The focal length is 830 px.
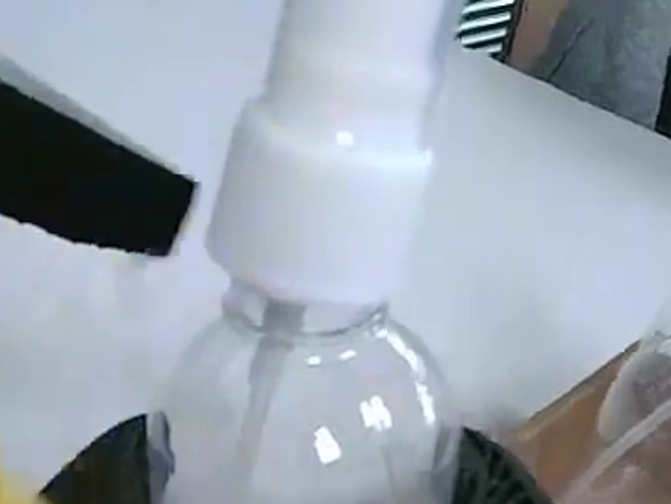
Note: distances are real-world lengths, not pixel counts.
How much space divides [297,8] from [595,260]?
0.33 m

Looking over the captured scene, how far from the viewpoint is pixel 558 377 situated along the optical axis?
12.63 inches

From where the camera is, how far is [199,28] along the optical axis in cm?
54.9

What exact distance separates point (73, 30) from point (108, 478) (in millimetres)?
461

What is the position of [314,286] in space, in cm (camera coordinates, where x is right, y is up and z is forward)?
(-0.2, -0.4, 9.2)

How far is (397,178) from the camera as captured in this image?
0.09m

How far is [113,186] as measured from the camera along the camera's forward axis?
0.366 ft

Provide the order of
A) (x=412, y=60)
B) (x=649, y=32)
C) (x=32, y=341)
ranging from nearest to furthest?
(x=412, y=60)
(x=32, y=341)
(x=649, y=32)

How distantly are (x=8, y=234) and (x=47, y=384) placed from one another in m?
0.09

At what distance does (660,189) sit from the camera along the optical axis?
0.45m

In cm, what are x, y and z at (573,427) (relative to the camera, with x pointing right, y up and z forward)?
(7.0, -5.1, 24.3)

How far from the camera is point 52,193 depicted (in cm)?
10.9

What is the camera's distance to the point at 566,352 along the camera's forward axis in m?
0.33

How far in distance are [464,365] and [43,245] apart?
17.8 centimetres

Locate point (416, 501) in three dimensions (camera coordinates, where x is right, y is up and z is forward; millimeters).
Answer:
(11, -34, 111)

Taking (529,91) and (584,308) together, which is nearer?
(584,308)

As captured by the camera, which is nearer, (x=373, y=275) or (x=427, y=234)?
(x=373, y=275)

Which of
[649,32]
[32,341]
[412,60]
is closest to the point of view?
[412,60]

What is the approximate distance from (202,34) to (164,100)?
0.10 metres

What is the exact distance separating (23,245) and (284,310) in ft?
0.90

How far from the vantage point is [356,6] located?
8.4cm

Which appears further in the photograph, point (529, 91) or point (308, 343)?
point (529, 91)

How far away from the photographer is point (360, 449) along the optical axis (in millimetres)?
106
